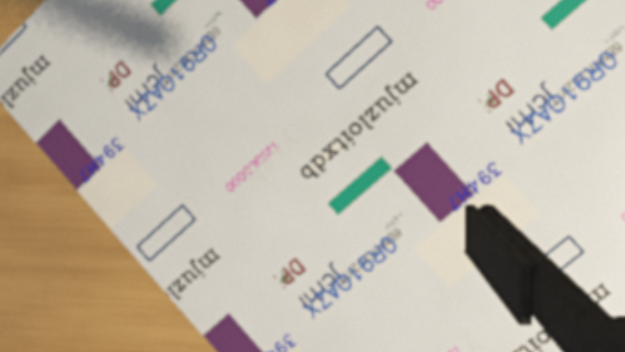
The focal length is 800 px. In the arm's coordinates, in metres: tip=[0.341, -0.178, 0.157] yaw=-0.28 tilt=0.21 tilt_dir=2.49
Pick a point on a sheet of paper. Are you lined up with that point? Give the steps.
Sheet of paper: pixel (414, 77)
Spot straight below the gripper: (303, 159)
Offset right in the picture: about 0.039 m
Offset up in the picture: about 0.028 m
Picture right, in the arm's axes = (cos(yaw), sin(yaw)) = (cos(-0.28), sin(-0.28)) = (0.961, -0.276)
Picture up, in the arm's axes = (-sin(yaw), cos(yaw)) = (0.276, 0.961)
Move = offset right * picture right + offset up * picture up = 0.039 * (0.961, -0.276) + 0.028 * (0.276, 0.961) = (0.045, 0.016) m
Target = tip + move = (0.341, -0.178) + (0.045, 0.016) = (0.386, -0.162) m
Length of the move = sqrt(0.045^2 + 0.016^2) = 0.048 m
Lined up (within 0.02 m)? 0.048 >= 0.02, so no
